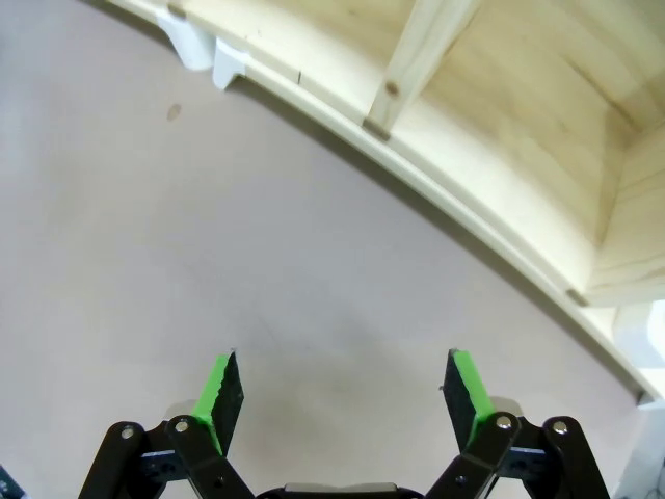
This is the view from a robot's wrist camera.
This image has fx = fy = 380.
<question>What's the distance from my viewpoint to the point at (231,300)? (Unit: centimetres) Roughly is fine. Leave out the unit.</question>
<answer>26</answer>
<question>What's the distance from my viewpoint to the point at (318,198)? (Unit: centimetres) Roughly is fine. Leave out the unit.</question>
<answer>28</answer>
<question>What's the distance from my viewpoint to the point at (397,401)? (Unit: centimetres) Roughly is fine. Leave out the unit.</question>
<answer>27</answer>
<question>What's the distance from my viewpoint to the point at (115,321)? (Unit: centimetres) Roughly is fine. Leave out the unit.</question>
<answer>25</answer>
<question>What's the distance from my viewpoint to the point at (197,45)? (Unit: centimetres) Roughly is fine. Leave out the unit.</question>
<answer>26</answer>
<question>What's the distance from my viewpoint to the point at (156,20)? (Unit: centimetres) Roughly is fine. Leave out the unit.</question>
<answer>25</answer>
